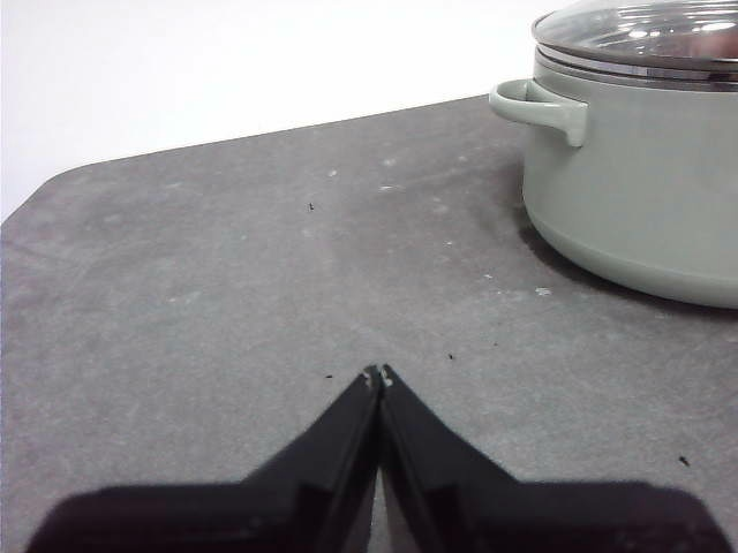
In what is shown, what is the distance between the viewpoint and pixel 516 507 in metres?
0.05

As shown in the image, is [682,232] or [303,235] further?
[303,235]

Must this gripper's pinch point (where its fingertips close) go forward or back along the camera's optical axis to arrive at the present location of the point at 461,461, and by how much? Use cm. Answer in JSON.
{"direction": "back", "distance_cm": 4.8}

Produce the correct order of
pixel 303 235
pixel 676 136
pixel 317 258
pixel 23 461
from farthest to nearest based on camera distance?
1. pixel 303 235
2. pixel 317 258
3. pixel 23 461
4. pixel 676 136

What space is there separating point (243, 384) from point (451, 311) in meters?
0.14

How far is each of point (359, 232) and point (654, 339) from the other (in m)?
0.25

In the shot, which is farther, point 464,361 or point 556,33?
point 556,33

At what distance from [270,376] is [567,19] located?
318 mm

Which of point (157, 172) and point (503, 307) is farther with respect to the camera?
point (157, 172)

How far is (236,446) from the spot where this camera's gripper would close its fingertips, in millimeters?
176

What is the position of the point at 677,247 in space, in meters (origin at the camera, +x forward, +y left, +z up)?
(0.284, -0.162, 0.016)

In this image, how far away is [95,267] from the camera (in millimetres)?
465

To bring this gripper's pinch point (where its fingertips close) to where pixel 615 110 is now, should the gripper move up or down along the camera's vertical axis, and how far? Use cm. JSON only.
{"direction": "up", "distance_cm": 11.5}

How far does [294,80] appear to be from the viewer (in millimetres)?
722

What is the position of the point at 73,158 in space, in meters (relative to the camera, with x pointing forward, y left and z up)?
(0.716, 0.413, 0.162)

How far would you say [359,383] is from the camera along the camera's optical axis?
0.389ft

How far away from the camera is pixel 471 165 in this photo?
54.9 cm

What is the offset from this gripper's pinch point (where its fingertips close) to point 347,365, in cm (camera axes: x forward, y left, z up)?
(18.8, 1.8, -2.8)

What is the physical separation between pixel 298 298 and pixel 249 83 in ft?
1.46

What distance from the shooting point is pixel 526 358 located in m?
0.30

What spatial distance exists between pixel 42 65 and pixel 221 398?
0.58m

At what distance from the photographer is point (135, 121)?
0.71 metres

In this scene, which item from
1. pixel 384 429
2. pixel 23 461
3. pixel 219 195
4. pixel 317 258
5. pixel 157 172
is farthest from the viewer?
pixel 157 172

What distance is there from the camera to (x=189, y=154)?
2.286ft

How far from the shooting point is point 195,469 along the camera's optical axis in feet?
0.89

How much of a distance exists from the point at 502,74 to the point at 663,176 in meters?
0.56

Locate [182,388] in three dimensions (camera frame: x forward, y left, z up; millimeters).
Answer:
(321, 119, -69)
